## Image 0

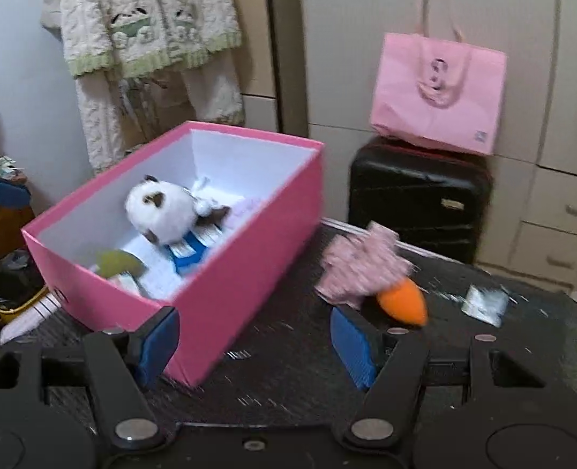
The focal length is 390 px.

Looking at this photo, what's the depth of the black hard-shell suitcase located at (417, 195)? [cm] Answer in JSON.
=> {"answer_cm": 93.5}
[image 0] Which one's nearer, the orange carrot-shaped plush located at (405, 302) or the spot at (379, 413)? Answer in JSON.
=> {"answer": "spot at (379, 413)"}
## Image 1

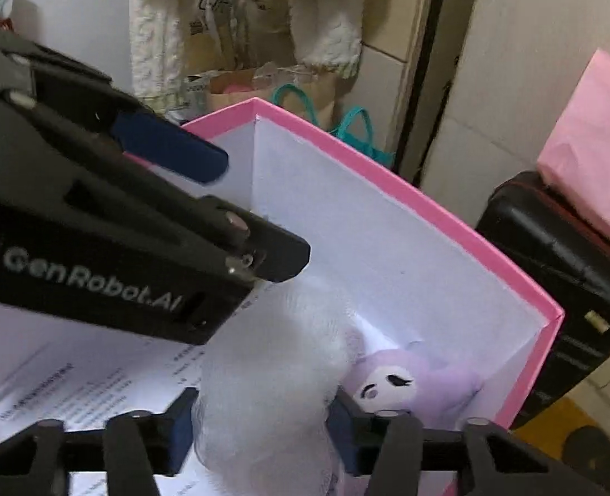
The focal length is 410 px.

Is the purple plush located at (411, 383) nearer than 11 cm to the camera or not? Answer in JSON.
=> {"answer": false}
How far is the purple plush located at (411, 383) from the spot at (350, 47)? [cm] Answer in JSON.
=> {"answer_cm": 101.2}
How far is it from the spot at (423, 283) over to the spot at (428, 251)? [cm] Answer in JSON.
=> {"answer_cm": 2.1}
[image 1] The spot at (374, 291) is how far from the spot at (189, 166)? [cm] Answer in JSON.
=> {"answer_cm": 13.4}
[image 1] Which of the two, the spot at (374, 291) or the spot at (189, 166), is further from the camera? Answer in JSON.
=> {"answer": "spot at (374, 291)"}
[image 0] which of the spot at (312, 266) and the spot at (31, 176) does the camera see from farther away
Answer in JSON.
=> {"answer": "spot at (31, 176)"}
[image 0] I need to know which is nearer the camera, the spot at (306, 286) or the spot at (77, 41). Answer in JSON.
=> {"answer": "spot at (306, 286)"}
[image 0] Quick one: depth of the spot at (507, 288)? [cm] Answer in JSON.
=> {"answer_cm": 40.1}
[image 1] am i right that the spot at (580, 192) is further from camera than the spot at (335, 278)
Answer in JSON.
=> {"answer": true}
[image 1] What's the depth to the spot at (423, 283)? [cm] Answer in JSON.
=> {"answer_cm": 21.7}
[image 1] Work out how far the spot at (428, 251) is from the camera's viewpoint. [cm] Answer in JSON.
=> {"answer_cm": 20.5}
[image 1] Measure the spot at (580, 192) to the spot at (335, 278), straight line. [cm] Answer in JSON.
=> {"answer_cm": 55.2}
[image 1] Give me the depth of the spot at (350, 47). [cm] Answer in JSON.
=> {"answer_cm": 101.2}
